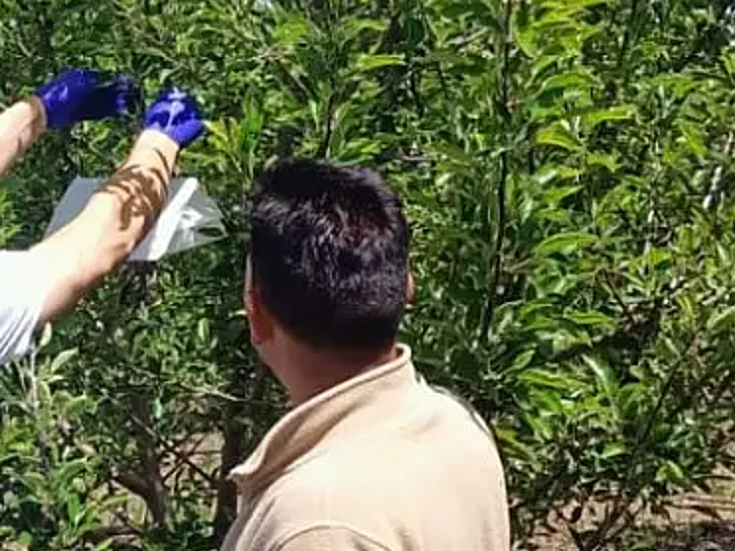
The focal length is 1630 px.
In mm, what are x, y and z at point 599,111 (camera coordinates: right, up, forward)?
(399, 289, 2953)

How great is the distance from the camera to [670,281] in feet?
10.5

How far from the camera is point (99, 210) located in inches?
111

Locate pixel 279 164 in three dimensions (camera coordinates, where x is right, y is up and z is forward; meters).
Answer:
(-0.11, 0.14, 2.10)

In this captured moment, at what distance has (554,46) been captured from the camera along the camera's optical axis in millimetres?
2945

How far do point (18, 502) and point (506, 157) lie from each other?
144 centimetres

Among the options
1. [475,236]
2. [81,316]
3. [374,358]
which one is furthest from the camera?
[81,316]

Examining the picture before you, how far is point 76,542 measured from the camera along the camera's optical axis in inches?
143

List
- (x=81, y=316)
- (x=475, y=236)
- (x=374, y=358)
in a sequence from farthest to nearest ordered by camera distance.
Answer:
1. (x=81, y=316)
2. (x=475, y=236)
3. (x=374, y=358)

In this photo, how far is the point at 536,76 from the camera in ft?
9.14

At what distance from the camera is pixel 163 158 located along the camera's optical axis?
3000 millimetres

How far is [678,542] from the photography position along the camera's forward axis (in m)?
3.78

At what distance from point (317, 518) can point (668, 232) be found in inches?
73.6

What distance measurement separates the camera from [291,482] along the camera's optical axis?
1888 millimetres

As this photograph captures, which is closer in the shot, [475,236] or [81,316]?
[475,236]

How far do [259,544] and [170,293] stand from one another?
176 cm

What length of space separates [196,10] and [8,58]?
2.47 ft

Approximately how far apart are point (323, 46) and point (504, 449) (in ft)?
2.85

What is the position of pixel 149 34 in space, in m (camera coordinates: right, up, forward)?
(-0.44, 0.49, 3.30)

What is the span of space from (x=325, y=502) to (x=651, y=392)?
1.42 meters

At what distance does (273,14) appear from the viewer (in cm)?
331
